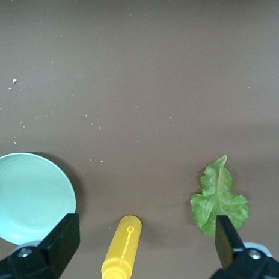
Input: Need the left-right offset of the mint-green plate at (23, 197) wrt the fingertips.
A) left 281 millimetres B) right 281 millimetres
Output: A
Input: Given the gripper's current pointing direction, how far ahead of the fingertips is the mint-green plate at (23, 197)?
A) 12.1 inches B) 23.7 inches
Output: A
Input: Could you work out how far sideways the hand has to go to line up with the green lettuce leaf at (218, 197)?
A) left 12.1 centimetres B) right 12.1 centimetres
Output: B
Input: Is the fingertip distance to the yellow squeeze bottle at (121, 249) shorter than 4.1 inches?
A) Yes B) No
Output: B
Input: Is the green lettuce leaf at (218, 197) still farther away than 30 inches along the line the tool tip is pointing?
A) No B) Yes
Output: A
